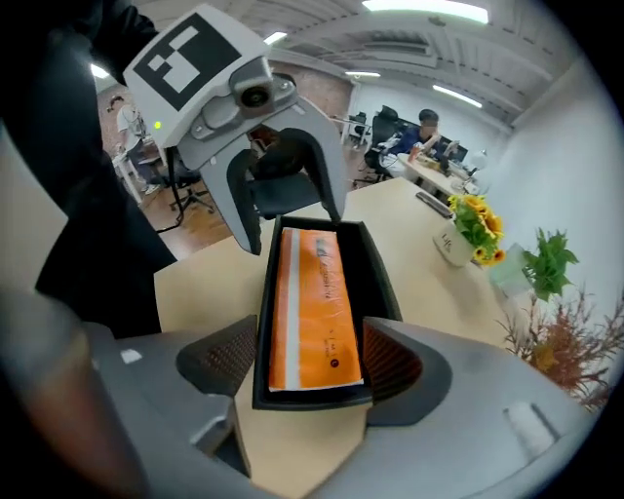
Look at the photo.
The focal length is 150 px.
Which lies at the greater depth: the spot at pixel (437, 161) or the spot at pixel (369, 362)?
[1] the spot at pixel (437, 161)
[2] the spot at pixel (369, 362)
[1]
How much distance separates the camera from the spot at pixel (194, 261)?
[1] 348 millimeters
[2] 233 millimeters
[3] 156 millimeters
[2]
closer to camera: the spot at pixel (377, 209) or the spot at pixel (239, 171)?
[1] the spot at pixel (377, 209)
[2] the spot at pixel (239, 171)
[2]
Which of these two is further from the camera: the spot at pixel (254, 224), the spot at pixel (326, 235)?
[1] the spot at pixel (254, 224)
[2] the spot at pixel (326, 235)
[2]
